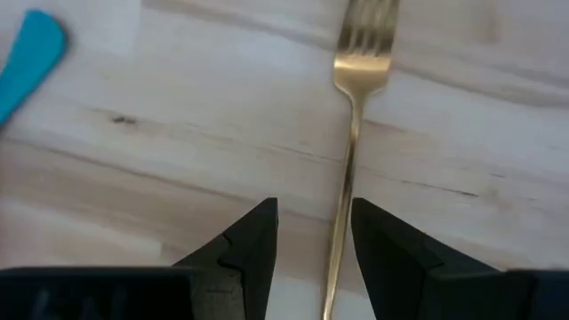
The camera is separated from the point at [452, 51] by 0.126 meters.
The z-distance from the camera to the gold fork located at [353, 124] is 0.134 meters.
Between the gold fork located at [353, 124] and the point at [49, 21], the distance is 0.146 meters.
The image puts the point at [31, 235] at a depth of 0.154 meters.
